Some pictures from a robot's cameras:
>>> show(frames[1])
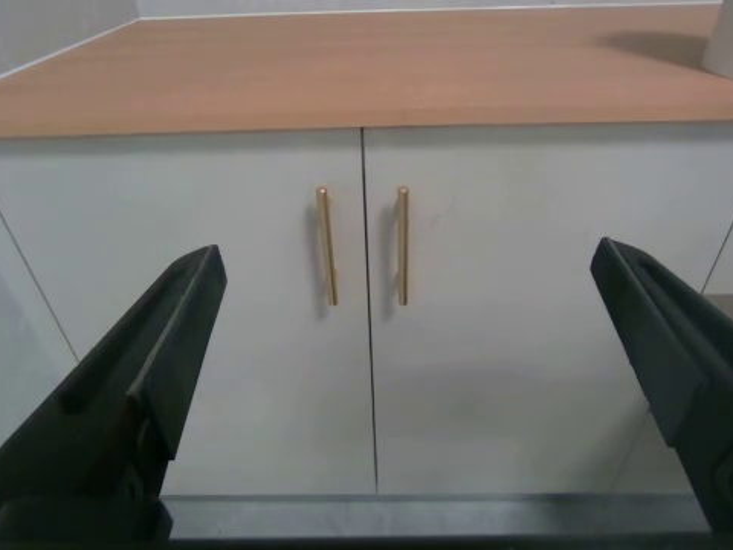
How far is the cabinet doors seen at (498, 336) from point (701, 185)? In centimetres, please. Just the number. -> 27.4
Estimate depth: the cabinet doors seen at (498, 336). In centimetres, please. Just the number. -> 62.5
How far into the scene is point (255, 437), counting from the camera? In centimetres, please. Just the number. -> 75.9
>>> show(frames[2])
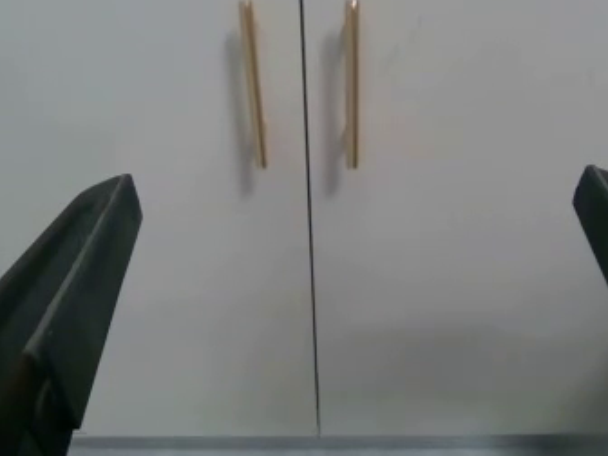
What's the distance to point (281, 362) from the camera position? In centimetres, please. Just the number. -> 71.4
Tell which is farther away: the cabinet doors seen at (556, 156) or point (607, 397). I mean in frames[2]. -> point (607, 397)
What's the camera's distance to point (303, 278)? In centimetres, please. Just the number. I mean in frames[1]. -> 57.5
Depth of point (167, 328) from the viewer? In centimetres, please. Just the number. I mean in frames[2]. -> 68.0
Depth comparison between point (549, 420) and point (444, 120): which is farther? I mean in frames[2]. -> point (549, 420)
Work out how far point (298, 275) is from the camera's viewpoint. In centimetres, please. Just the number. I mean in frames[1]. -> 57.3
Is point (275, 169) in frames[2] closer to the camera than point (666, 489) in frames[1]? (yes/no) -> Yes
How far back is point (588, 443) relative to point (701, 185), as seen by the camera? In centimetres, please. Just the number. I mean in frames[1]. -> 26.1
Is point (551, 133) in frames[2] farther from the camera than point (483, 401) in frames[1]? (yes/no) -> No
